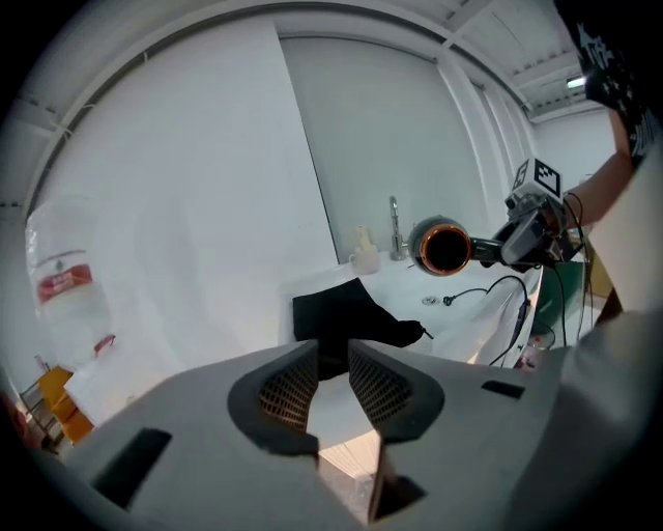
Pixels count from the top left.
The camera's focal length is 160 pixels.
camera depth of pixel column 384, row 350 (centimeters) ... 8
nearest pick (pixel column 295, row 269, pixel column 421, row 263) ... pixel column 421, row 263
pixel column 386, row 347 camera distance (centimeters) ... 9
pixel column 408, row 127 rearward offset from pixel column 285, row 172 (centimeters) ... 21
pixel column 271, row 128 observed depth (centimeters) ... 49
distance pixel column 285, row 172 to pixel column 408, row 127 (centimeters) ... 87
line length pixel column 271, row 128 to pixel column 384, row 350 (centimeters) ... 78
